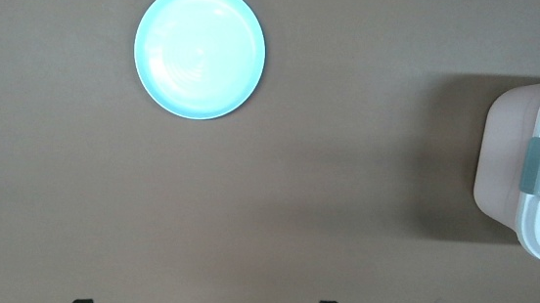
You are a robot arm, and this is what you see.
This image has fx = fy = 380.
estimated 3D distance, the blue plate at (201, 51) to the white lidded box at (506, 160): 0.440 metres
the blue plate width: 0.185 metres
